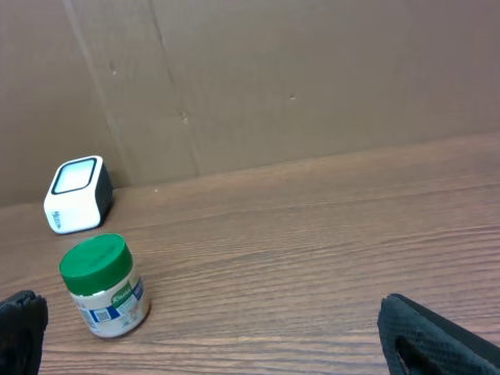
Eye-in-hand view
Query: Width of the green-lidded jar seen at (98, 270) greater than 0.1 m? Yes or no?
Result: no
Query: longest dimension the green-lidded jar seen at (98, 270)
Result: 0.100 m
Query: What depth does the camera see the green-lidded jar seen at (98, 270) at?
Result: 0.302 m
